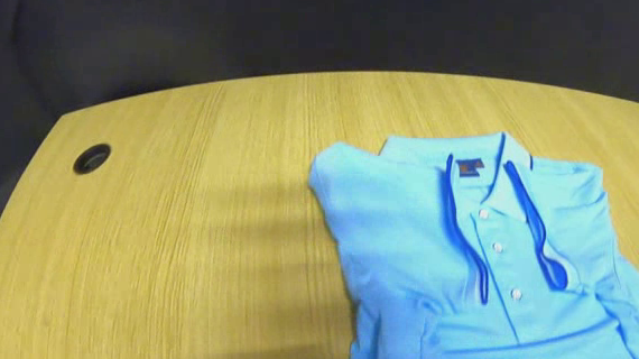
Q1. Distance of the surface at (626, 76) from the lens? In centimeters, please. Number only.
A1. 41.9

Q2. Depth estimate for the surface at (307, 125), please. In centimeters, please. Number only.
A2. 42.2

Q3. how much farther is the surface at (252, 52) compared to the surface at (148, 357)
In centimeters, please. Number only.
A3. 21.1

